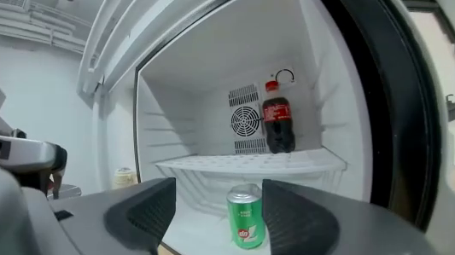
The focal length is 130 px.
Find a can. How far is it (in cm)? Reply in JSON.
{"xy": [245, 203], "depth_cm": 18.0}
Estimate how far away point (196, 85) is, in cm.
39.3
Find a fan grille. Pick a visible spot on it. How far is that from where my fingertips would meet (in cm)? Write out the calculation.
Where the fingertips would meet: pixel (212, 178), depth ≈ 10.7 cm
Fan grille: pixel (245, 120), depth ≈ 33.8 cm
Forward = object depth - fingertip depth = 33.8 - 10.7 = 23.1 cm
Right of the fingertips ≈ 7.3 cm
Down from the fingertips ≈ -4.7 cm
Straight-line distance = sqrt(forward^2 + right^2 + down^2) = sqrt(23.1^2 + 7.3^2 + (-4.7)^2) = 24.7 cm
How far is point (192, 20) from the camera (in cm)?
18.5
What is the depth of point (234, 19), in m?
0.17
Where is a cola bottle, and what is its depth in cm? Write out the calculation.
Position in the image: (277, 111)
Edges: (264, 118), (290, 115)
Size in the image = sqrt((290 - 264)^2 + (118 - 115)^2) = 26 px
Real size ≈ 5.5 cm
Distance = focal length * real size / size in the image = 130 * 5.5 / 26 = 27.5 cm
